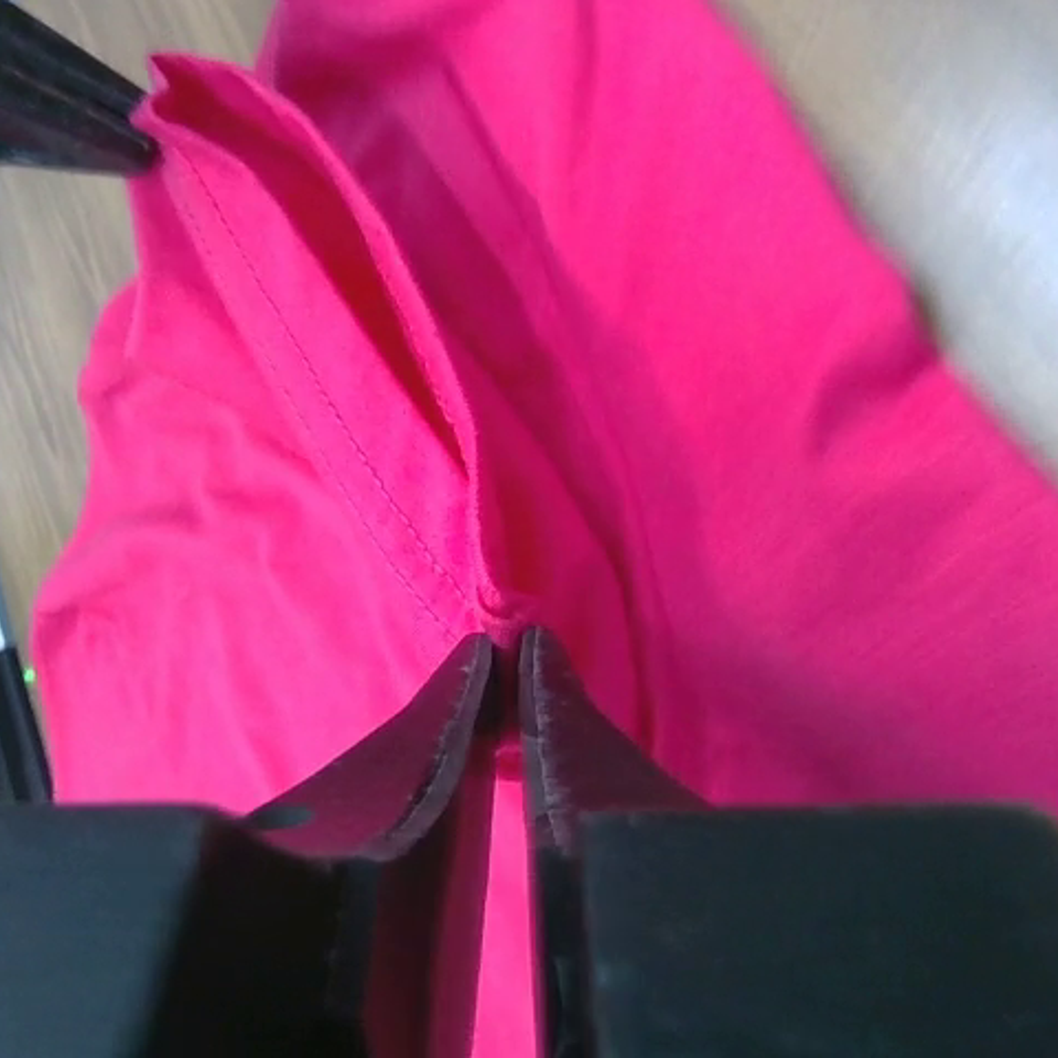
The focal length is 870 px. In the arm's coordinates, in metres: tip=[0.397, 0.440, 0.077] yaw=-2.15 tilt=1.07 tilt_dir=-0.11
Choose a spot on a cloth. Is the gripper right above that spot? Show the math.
Cloth: pixel (508, 329)
Spot straight below the gripper: (593, 637)
Error right in the image: about -0.027 m
Error up in the image: about 0.065 m
Image right, in the arm's axes = (cos(yaw), sin(yaw)) = (cos(-2.15), sin(-2.15)) = (-0.547, -0.837)
Image up, in the arm's axes = (-sin(yaw), cos(yaw)) = (0.837, -0.547)
Move = error right * image right + error up * image up = -0.027 * (-0.547, -0.837) + 0.065 * (0.837, -0.547) = (0.069, -0.013) m
New position = tip + move = (0.397, 0.440) + (0.069, -0.013) = (0.466, 0.427) m
Distance to move = sqrt(0.069^2 + (-0.013)^2) = 0.070 m
Lined up (within 0.02 m)? 0.070 >= 0.02, so no
